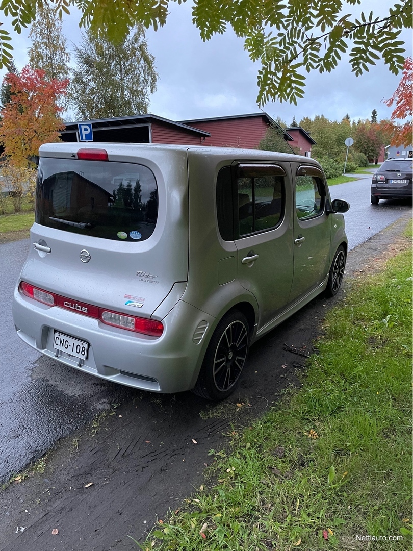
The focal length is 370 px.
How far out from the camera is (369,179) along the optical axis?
99.4 ft

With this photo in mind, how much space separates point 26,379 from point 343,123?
62.0m

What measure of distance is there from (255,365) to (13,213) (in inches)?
501

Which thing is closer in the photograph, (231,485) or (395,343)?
(231,485)

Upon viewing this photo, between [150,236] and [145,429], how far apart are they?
1.38 meters

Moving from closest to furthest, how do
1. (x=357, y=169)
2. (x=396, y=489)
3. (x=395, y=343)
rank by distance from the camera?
(x=396, y=489) → (x=395, y=343) → (x=357, y=169)

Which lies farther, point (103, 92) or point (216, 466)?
point (103, 92)

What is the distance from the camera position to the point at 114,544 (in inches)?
73.2

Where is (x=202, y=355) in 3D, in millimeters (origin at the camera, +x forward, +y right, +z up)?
(2535, -26, -547)

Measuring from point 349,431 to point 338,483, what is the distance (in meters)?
0.46

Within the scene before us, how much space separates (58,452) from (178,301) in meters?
1.29

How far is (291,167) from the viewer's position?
141 inches

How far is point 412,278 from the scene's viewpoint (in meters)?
5.43

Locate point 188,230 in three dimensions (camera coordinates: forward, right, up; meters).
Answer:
(2.35, -0.11, 0.28)

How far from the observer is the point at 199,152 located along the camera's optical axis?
7.94 ft

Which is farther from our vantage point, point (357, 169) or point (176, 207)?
point (357, 169)

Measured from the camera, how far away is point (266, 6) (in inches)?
77.2

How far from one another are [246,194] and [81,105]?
33047 millimetres

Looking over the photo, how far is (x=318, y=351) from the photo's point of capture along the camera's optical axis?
12.0 feet

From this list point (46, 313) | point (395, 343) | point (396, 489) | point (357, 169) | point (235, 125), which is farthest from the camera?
point (357, 169)

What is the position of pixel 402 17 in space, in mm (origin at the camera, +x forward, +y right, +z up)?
(1791, 944, 1244)

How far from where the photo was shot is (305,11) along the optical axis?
1966mm

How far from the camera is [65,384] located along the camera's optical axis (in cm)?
319
